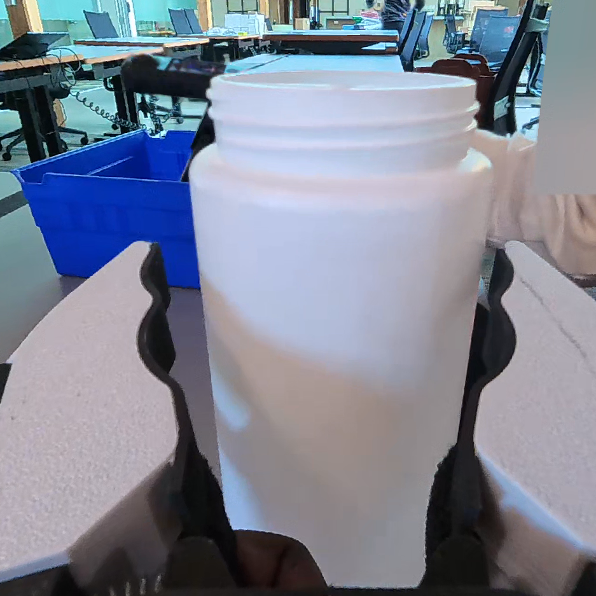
Could you check if the surface at (56, 449) is closer to the camera than 10 centimetres? Return a boolean.
True

Is it the case that the surface at (500, 336) lies farther from the camera than the surface at (9, 46)? Return a boolean.
False

depth from camera for the surface at (319, 311)
[centimeters]
Depth: 10.8 centimetres.

